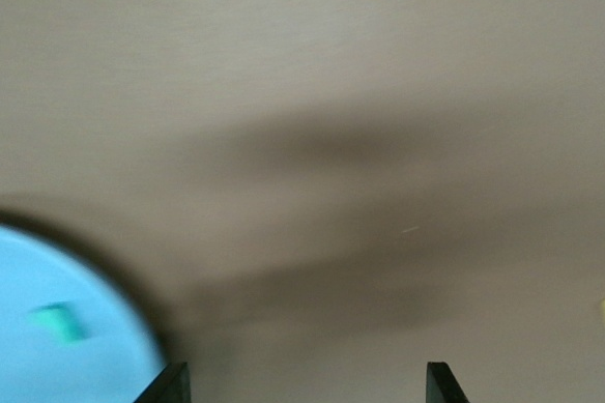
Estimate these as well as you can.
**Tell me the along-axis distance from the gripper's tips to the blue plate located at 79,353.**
Still 65 millimetres.

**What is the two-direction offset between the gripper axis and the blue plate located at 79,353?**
You'd move 138 millimetres to the left and 22 millimetres down.

